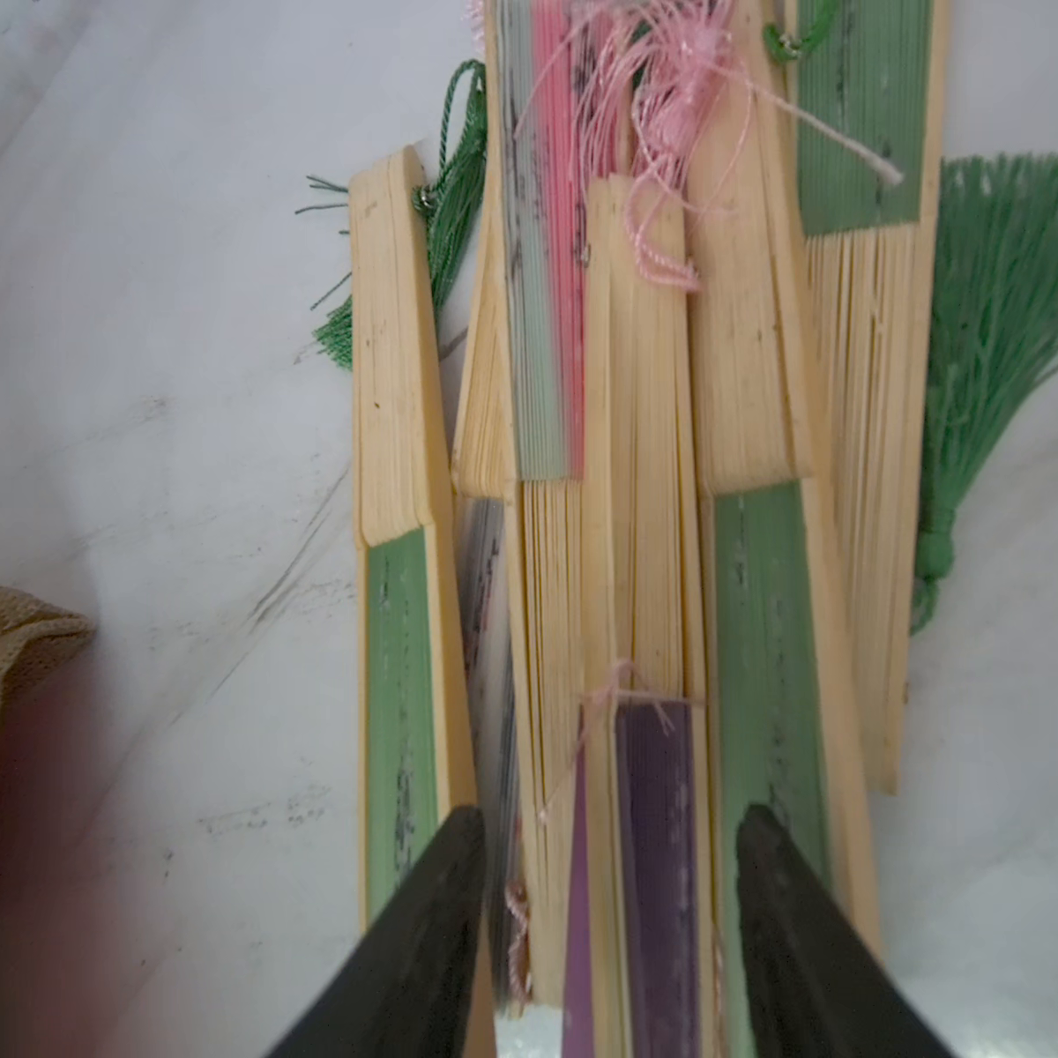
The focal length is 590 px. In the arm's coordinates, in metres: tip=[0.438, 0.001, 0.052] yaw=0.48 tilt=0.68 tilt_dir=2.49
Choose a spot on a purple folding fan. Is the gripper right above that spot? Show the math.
Purple folding fan: pixel (659, 778)
Spot straight below the gripper: (629, 824)
Gap right in the picture ≈ 0.005 m
Gap up in the picture ≈ 0.008 m
Picture right, in the arm's axes = (cos(yaw), sin(yaw)) = (cos(0.48), sin(0.48)) = (0.887, 0.462)
Picture up, in the arm's axes = (-sin(yaw), cos(yaw)) = (-0.462, 0.887)
Move = gap right × picture right + gap up × picture up = 0.005 × (0.887, 0.462) + 0.008 × (-0.462, 0.887) = (0.001, 0.009) m
Target = tip + move = (0.438, 0.001) + (0.001, 0.009) = (0.439, 0.010) m
Distance to move = √(0.001² + 0.009²) = 0.009 m
Lined up (within 0.02 m)? 0.009 < 0.02, so yes
